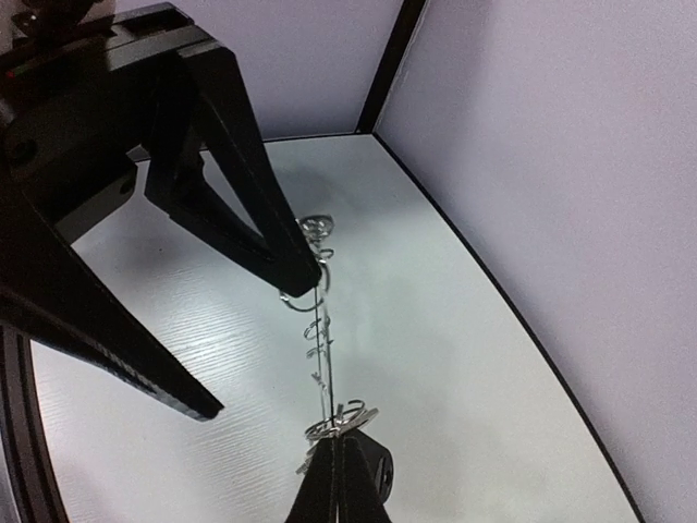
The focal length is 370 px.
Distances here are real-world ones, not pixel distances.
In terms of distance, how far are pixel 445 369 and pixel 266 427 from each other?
0.837 ft

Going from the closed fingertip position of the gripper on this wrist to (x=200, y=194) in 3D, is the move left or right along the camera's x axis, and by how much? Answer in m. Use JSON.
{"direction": "left", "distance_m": 0.050}

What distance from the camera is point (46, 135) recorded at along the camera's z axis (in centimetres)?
6.4

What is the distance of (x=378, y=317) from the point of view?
0.514 metres

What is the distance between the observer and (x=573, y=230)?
500 mm

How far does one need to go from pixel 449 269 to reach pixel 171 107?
572 mm

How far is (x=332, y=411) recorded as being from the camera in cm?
41.3

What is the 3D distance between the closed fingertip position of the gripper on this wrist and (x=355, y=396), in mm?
358

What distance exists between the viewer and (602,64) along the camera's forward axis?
38.9 centimetres

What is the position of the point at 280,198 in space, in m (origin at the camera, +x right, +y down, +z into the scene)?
(-0.016, -0.017, 0.100)

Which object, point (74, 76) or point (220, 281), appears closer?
point (74, 76)

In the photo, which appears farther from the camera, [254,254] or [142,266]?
[142,266]

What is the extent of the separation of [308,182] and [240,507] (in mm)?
515

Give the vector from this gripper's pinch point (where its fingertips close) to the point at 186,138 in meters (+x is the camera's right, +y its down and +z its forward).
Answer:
(-0.044, -0.087, 0.004)

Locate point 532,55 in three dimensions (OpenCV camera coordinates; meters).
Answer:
(0.311, -0.333, 0.483)

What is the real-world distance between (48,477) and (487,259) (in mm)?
746

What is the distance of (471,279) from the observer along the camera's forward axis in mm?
611

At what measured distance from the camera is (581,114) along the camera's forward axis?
0.444m

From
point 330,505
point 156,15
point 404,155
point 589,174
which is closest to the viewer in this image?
point 330,505

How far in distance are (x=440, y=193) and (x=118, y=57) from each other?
0.712m

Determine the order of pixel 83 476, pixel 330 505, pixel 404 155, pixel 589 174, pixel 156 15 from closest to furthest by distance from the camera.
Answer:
pixel 330 505, pixel 156 15, pixel 83 476, pixel 589 174, pixel 404 155

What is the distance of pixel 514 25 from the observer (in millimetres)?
491

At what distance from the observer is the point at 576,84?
1.426 feet

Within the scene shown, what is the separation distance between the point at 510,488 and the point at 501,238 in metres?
0.417

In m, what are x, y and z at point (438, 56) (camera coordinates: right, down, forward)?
(0.197, -0.408, 0.646)

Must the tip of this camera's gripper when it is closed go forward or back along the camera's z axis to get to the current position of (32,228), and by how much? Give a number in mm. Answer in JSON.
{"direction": "back", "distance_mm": 39}

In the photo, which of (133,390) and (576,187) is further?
(576,187)
